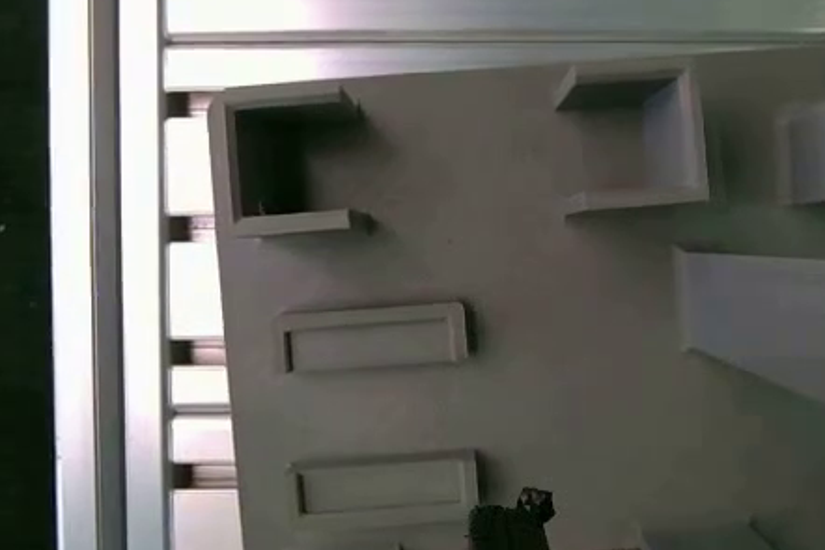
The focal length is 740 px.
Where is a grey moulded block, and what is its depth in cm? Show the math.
Pixel: (269, 125)
Edges: (282, 85), (294, 234)
Span in the image = √((294 − 282)² + (234 − 85)²) = 149 px
Actual span ≈ 3.9 cm
Depth = focal length × actual span / span in the image = 740 × 3.9 / 149 = 19.4 cm
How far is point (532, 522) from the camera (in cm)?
14.7
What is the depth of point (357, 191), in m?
0.229
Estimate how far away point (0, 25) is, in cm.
106.6
